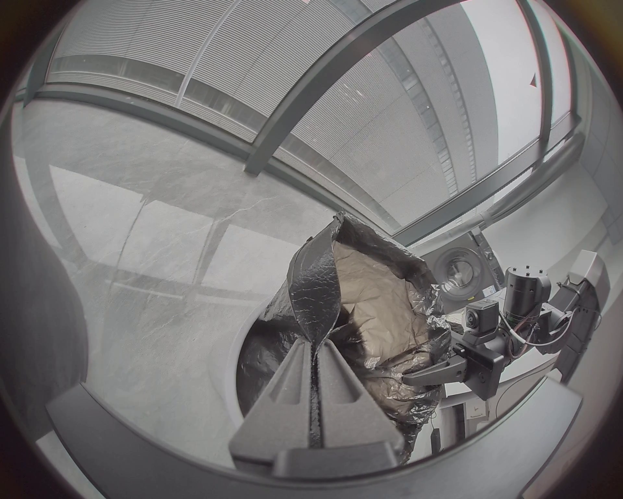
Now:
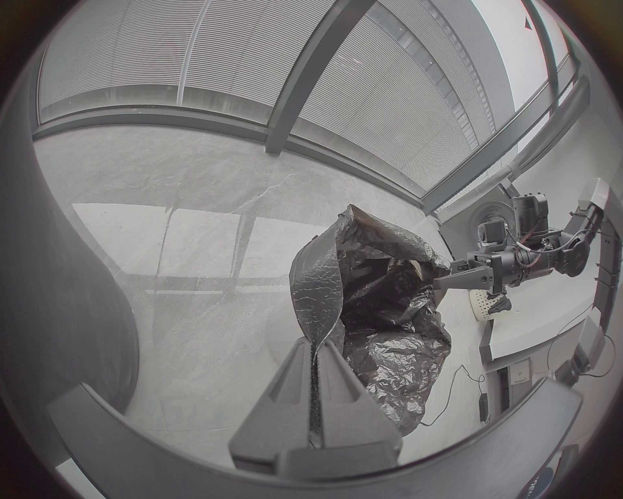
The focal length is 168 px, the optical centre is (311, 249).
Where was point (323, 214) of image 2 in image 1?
[287, 244]
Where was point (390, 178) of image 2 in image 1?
[365, 213]
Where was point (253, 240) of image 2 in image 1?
[210, 264]
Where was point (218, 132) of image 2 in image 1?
[202, 141]
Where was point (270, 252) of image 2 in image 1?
[224, 279]
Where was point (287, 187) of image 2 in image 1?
[257, 212]
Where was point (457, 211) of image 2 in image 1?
[425, 251]
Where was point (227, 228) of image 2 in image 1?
[186, 248]
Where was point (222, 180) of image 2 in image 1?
[192, 195]
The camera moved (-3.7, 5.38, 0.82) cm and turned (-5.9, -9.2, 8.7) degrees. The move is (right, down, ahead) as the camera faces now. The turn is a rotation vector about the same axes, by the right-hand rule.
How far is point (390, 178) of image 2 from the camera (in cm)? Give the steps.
In image 1: (365, 213)
Lens distortion: too large to triangulate
Estimated depth ~ 111.1 cm
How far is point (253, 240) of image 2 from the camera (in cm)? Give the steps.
In image 1: (210, 264)
Lens distortion: too large to triangulate
Estimated depth ~ 41.9 cm
